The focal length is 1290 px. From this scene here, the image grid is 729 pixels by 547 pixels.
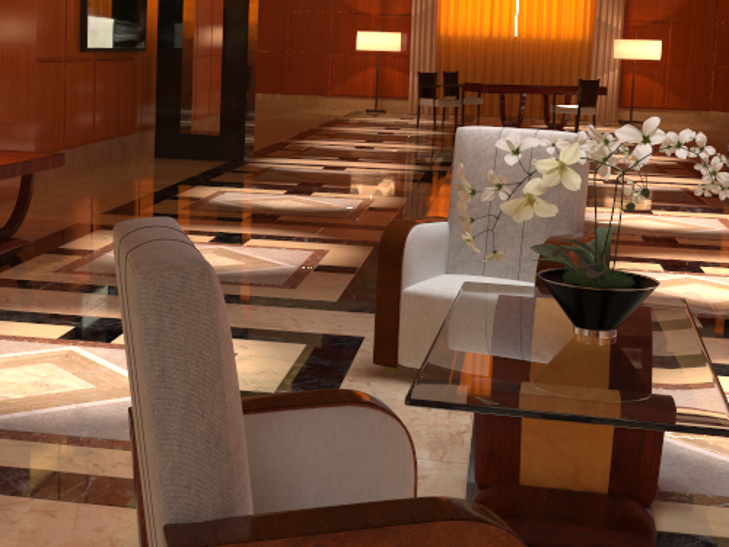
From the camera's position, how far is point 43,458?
3.92 metres

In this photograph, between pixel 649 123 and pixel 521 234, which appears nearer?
pixel 649 123

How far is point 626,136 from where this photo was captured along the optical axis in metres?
3.76

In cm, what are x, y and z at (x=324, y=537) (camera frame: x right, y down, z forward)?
(-6, 38, 189)

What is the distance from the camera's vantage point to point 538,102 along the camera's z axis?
24404 mm

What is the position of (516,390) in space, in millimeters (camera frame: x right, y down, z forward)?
(355, 271, 3105)

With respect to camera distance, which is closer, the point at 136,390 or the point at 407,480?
the point at 136,390

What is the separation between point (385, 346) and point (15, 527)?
6.60ft

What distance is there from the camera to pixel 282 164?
44.5 ft

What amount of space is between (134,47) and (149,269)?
11.6m

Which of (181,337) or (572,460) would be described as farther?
(572,460)

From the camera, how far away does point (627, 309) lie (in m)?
3.66

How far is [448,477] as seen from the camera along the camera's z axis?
3973mm

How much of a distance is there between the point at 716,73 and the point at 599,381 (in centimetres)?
2199

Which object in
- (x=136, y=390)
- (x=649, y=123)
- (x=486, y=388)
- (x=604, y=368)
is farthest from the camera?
(x=649, y=123)

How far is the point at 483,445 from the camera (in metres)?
3.50

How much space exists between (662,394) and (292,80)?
73.1ft

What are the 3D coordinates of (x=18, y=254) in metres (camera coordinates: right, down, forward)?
(-2.02, -0.11, 7.42)

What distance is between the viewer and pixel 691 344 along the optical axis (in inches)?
145

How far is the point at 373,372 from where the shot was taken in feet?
16.9

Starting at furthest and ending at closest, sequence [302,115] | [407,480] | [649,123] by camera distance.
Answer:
[302,115] > [649,123] > [407,480]

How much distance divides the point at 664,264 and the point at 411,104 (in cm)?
1683

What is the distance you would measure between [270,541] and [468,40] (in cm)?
2313
